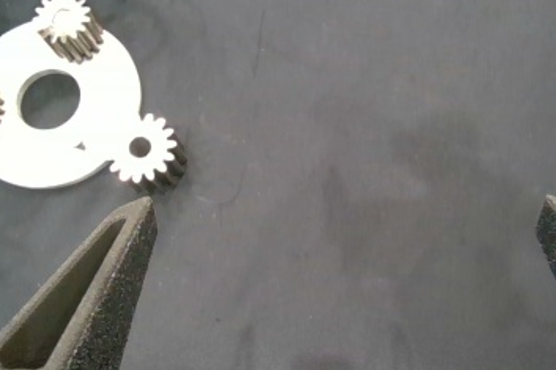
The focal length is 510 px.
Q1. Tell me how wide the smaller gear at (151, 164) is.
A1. 44 millimeters

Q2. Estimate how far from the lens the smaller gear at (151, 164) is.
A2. 358 millimeters

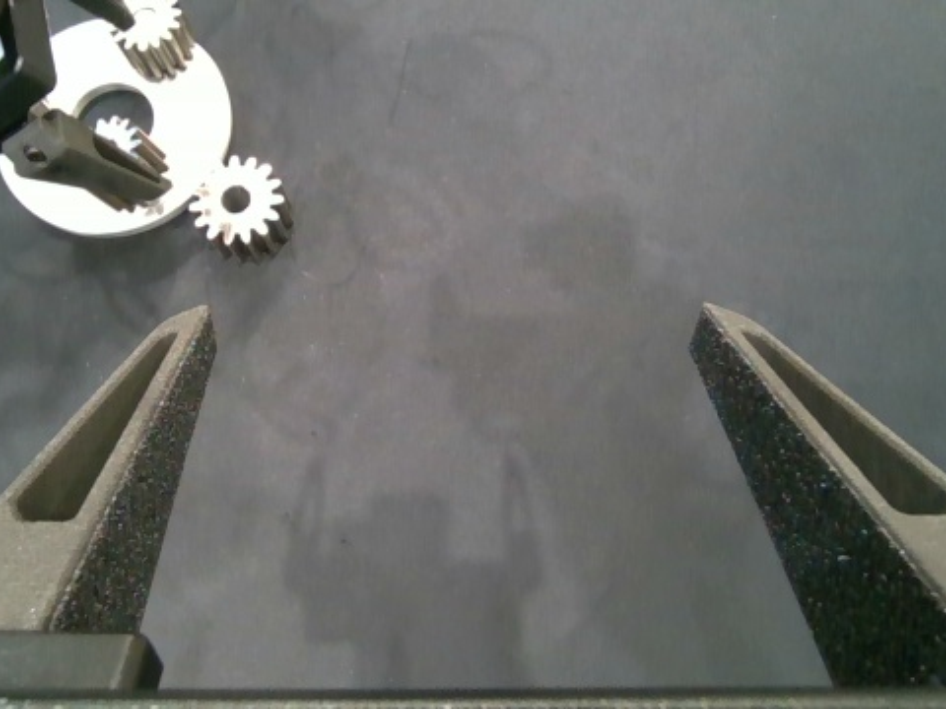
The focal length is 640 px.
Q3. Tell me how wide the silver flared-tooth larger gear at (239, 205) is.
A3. 50 millimeters

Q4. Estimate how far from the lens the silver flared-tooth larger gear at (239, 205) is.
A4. 359 millimeters

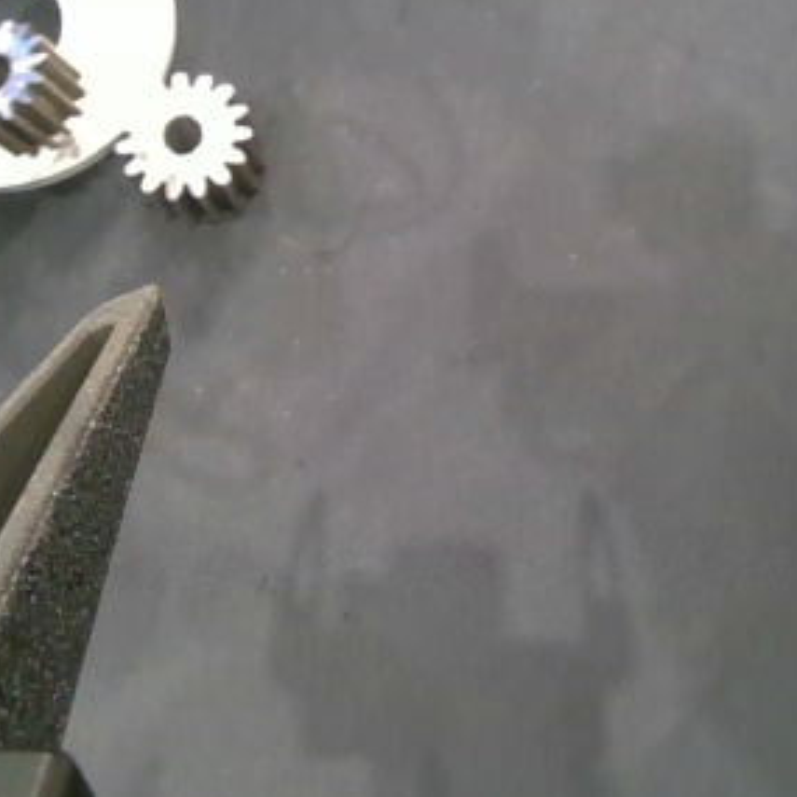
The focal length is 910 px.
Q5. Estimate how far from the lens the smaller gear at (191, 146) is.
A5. 361 millimeters

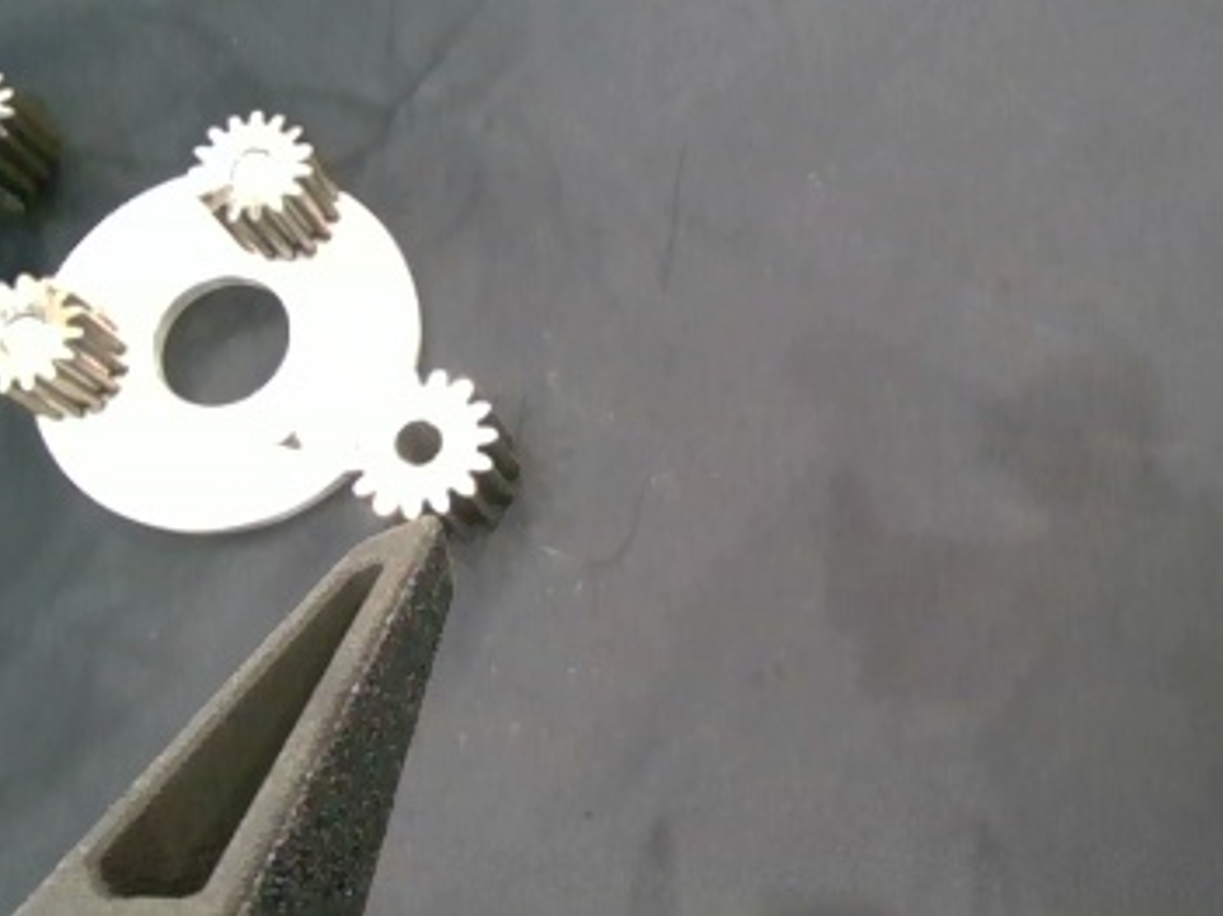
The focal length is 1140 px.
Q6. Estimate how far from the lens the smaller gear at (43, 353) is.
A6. 372 millimeters

